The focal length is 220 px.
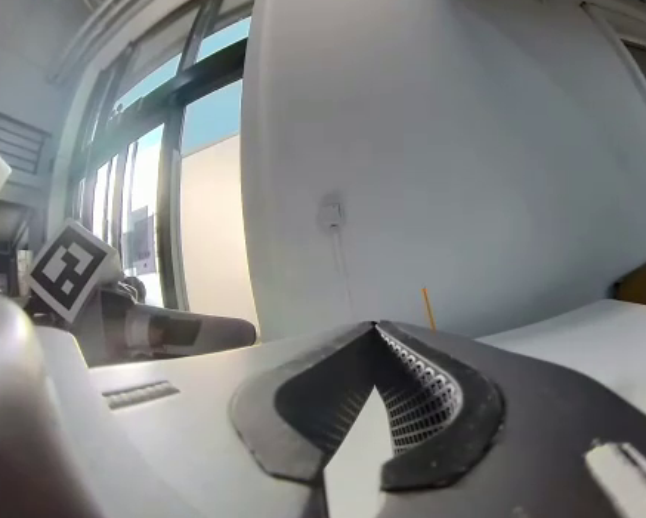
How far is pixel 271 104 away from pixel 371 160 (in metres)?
0.560

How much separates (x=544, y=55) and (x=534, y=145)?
56.8cm

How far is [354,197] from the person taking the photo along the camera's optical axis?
79.1cm

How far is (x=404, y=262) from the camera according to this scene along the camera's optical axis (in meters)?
0.748

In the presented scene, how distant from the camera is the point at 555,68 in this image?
426mm

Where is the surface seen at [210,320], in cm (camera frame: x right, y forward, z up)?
(-9.5, 18.9, -5.3)

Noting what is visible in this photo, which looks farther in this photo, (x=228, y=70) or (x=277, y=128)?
(x=228, y=70)

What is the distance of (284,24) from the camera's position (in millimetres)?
854

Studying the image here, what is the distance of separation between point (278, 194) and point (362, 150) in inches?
14.95

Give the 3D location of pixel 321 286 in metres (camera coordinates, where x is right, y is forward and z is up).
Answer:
(-0.007, 0.858, -0.102)

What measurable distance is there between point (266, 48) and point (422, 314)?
147.0 centimetres

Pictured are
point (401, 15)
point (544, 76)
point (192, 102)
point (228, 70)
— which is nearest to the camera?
point (544, 76)

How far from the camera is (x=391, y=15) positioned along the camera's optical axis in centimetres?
66.5

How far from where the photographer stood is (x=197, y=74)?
1.367 meters

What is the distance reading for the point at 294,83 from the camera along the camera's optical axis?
84.4cm

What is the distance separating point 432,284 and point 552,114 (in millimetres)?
897

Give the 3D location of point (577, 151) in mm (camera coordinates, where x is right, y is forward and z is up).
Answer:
(1011, 462, 395)

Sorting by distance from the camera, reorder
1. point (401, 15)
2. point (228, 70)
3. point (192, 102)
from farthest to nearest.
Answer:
point (192, 102)
point (228, 70)
point (401, 15)

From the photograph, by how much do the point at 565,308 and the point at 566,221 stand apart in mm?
345

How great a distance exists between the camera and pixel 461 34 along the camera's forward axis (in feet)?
1.857

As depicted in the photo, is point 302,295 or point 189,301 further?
point 189,301

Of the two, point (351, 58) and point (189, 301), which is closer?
point (351, 58)

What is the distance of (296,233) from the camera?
0.877 m
